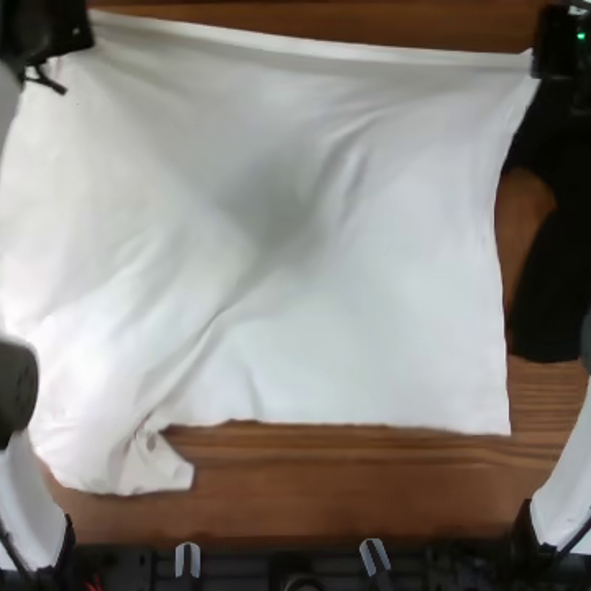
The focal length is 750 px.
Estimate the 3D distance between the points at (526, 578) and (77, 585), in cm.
42.4
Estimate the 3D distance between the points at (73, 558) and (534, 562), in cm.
42.5
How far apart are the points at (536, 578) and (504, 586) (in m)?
0.049
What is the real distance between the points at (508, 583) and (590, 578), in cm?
7.7
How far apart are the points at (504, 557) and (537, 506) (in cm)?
7.0
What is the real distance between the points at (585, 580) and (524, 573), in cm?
5.3
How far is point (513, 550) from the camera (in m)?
0.703
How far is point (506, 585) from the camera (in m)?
0.732
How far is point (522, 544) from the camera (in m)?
0.704
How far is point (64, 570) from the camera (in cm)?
69.5
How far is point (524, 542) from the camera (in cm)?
70.5
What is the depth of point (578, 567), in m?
0.679
